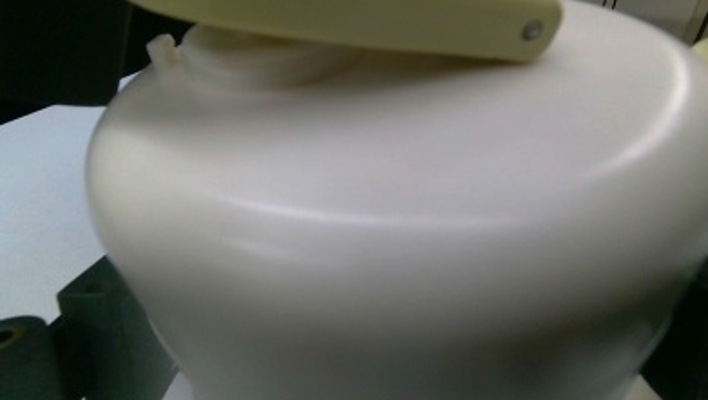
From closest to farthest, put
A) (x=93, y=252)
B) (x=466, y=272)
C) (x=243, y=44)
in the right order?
(x=466, y=272) < (x=243, y=44) < (x=93, y=252)

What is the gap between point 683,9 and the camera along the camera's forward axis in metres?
1.01

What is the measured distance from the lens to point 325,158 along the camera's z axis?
0.06 meters

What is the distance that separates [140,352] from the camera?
7.5 centimetres

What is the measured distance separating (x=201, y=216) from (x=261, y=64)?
0.03 metres

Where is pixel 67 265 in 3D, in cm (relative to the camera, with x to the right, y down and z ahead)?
(-13.9, 3.2, 19.0)

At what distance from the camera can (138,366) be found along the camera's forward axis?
7.5 cm

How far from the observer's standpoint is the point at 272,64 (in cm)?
6.6

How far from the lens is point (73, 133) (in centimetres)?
30.4

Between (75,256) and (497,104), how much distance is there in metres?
0.21

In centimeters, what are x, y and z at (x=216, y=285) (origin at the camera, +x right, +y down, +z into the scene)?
(-1.7, 1.1, 5.0)

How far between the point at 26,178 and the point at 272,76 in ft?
0.91

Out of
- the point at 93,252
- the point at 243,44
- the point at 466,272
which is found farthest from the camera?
the point at 93,252

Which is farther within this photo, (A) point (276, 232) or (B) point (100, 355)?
(B) point (100, 355)

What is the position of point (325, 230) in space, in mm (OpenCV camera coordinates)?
(-4, 4, 48)

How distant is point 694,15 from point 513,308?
138.1 cm

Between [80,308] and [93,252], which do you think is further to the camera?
[93,252]

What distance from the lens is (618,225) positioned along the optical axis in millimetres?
48

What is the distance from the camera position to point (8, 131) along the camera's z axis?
318 mm

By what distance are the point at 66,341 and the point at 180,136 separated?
0.146 feet

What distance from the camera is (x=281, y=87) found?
6.7 centimetres
